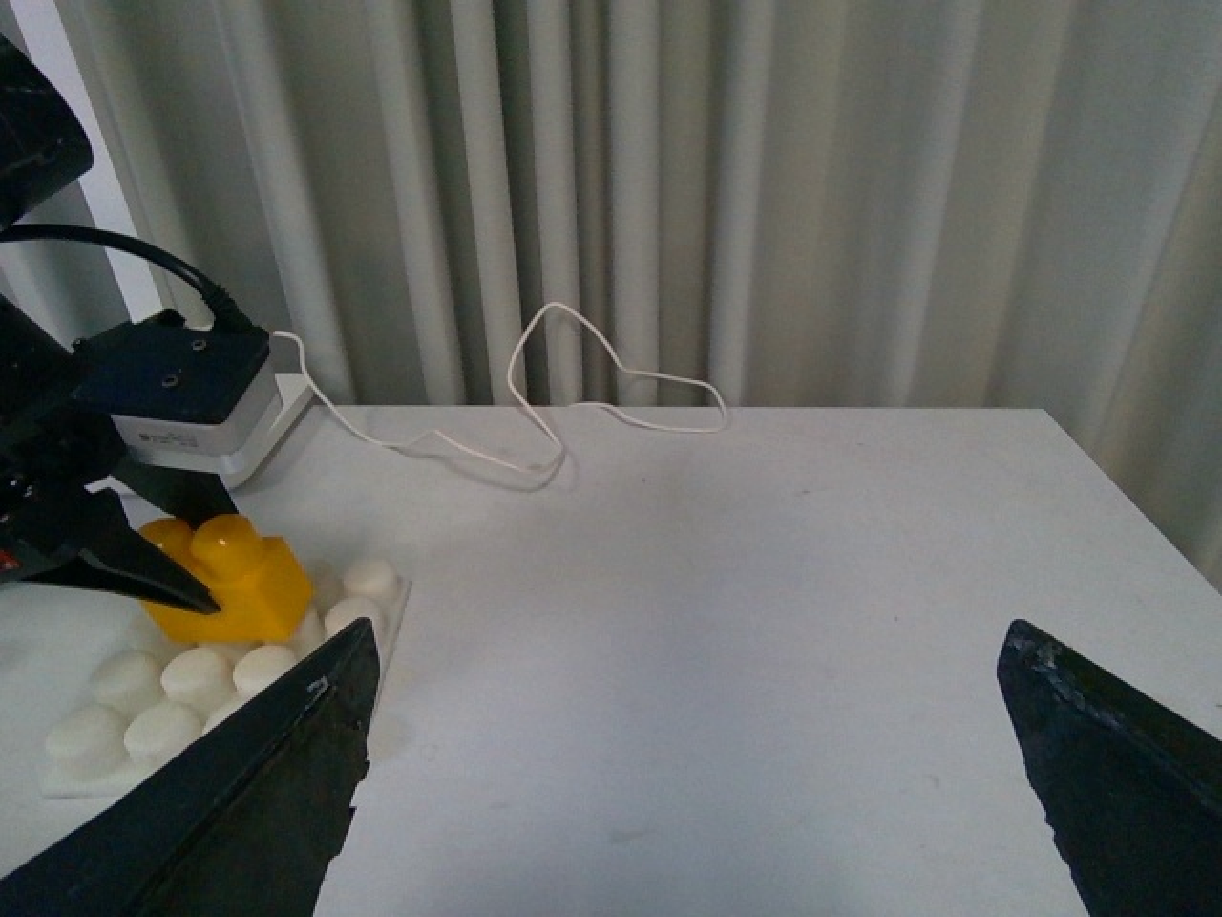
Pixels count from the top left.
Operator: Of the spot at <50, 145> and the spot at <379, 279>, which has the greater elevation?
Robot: the spot at <50, 145>
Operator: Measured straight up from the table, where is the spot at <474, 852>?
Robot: 0.0 cm
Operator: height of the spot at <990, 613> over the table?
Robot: 0.0 cm
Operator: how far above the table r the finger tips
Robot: 20.4 cm
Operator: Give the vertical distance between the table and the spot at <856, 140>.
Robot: 19.0 cm
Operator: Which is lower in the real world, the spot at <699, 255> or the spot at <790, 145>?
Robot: the spot at <699, 255>
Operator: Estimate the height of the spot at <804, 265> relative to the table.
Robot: 9.9 cm
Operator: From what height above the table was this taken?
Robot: 27.6 cm
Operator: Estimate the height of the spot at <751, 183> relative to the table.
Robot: 16.6 cm
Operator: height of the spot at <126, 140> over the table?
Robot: 19.9 cm
